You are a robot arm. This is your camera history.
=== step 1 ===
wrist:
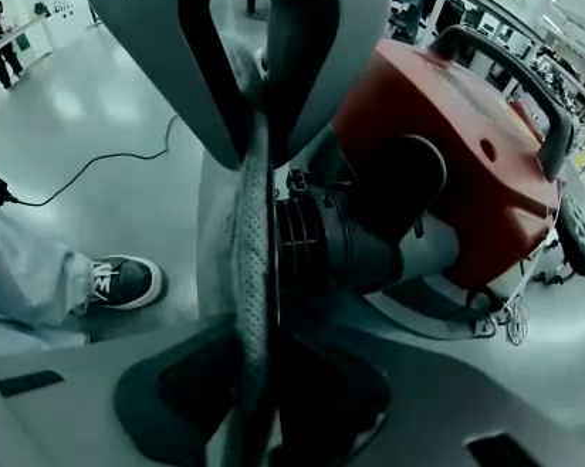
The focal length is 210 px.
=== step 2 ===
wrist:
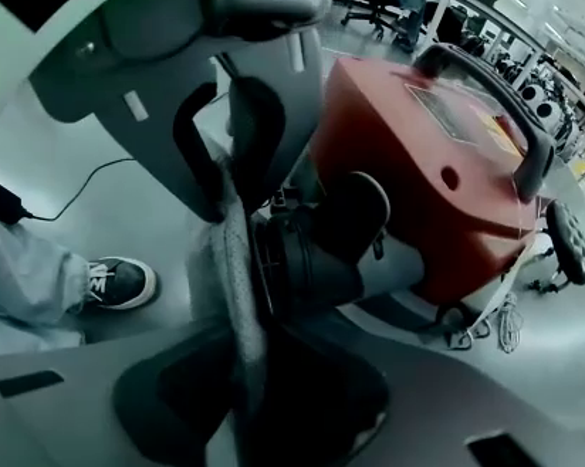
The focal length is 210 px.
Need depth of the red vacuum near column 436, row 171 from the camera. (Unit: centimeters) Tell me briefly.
That's 9.1cm.
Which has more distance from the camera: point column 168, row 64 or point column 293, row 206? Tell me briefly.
Point column 293, row 206 is the farther one.
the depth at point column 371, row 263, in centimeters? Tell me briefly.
It's 11.4cm away.
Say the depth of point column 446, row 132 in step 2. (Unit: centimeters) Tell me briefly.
11.0cm.
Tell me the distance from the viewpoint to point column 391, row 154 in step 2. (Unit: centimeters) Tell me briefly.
The depth is 9.8cm.
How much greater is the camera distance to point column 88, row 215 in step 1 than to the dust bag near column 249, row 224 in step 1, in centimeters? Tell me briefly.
32.2cm behind.
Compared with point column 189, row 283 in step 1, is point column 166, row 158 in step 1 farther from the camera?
Yep
